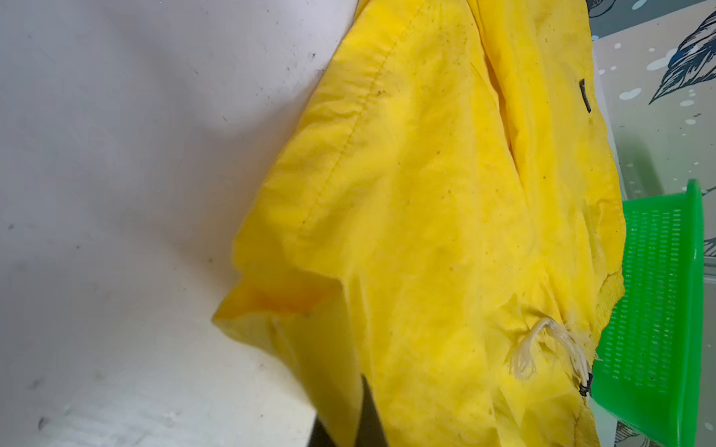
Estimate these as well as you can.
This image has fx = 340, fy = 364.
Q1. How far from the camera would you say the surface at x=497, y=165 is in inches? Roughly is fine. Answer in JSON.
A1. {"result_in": 10}

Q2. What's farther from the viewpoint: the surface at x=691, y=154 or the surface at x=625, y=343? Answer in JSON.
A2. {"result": "surface at x=691, y=154"}

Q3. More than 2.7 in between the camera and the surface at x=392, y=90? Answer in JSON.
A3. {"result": true}

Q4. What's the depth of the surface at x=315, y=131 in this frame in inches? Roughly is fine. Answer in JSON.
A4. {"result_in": 6}

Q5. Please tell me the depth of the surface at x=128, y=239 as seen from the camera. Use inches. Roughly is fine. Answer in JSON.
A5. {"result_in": 4}

